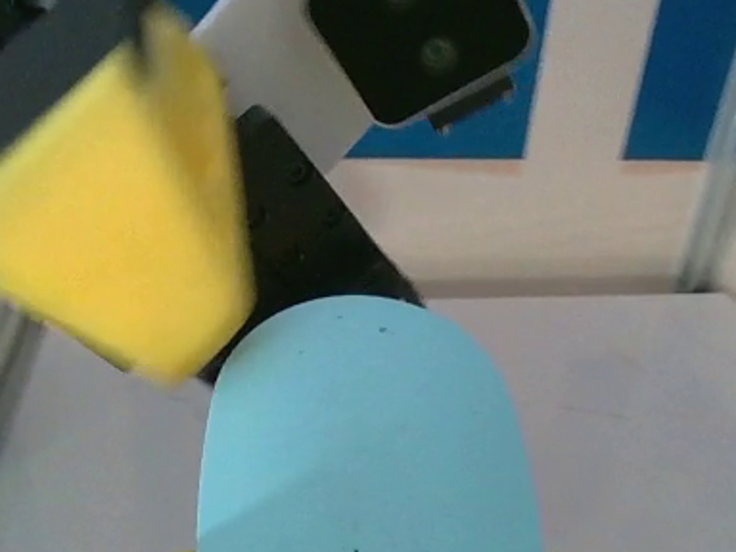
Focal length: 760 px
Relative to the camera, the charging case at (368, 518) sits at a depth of 0.085 m.
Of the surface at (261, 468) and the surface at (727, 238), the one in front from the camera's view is the surface at (261, 468).
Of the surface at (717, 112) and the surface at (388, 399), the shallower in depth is the surface at (388, 399).
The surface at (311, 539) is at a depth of 0.084 m.
